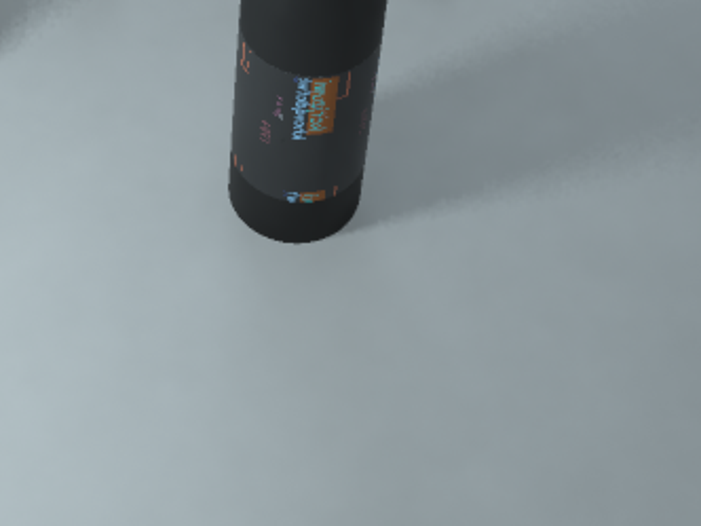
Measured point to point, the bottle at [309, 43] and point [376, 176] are 0.6 feet apart.
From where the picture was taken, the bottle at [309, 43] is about 4.0 feet away.
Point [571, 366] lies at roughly 4.4 feet from the camera.
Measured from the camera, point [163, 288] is 4.4 feet away.
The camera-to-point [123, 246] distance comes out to 4.4 feet.
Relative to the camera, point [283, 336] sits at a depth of 4.4 feet.
